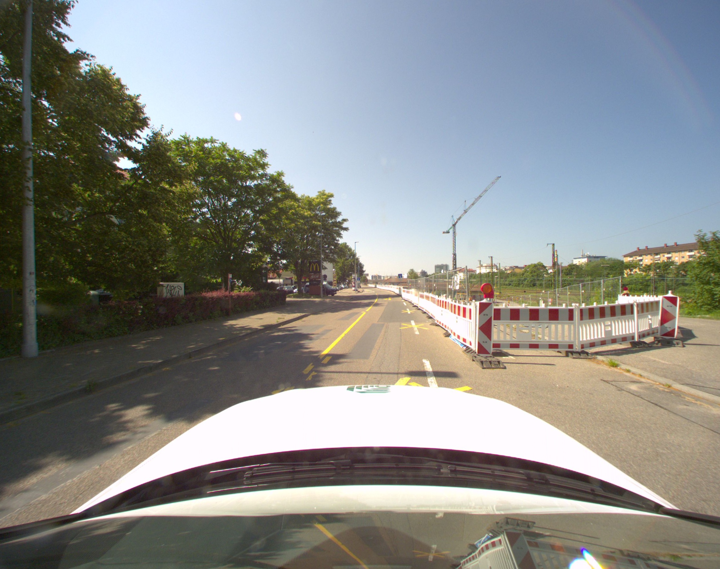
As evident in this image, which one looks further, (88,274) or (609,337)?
(88,274)

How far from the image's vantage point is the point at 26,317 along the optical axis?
18.5ft

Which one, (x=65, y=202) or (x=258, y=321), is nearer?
(x=65, y=202)

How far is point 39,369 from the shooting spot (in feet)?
15.8

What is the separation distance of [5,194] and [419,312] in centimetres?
1384

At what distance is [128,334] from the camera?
7.96m

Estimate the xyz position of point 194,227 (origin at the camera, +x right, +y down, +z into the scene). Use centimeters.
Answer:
(-1123, -363, 1774)

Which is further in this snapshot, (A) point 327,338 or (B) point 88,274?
(B) point 88,274

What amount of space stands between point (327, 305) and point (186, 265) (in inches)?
475

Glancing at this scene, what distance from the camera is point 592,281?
17327 mm

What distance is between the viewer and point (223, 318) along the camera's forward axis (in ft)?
40.3

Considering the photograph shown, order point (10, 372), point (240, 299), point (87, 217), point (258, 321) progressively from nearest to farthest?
1. point (10, 372)
2. point (87, 217)
3. point (258, 321)
4. point (240, 299)

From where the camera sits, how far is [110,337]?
7.51 metres

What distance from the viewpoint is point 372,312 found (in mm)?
15242

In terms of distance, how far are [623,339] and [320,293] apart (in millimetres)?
30083

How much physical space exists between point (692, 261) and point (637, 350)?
1775 cm

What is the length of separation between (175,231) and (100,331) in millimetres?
4173

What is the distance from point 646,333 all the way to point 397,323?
690cm

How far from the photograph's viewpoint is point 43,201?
6.32 m

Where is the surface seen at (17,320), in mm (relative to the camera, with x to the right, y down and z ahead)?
(-7249, 778, 5627)

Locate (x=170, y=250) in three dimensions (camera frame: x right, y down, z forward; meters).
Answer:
(-6.20, -1.02, 8.60)

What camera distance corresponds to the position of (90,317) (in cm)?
694

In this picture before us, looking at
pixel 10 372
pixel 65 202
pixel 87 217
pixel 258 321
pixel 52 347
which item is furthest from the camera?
pixel 258 321
